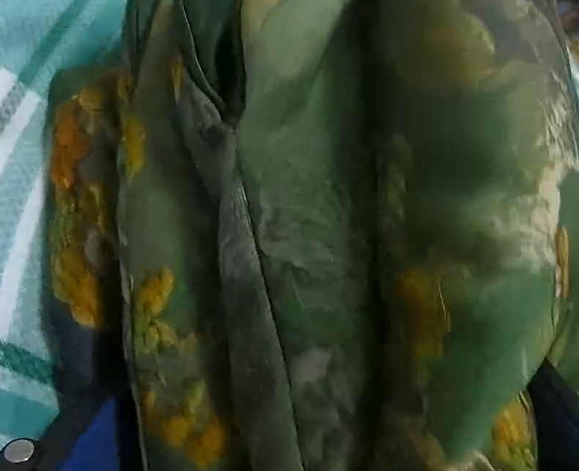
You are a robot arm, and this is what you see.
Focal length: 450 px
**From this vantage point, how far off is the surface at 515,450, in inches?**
2.6 in.

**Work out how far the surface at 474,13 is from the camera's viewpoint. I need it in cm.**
7.2 cm.

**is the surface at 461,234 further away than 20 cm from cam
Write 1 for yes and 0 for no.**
0

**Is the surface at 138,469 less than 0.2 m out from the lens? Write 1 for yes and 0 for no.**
1

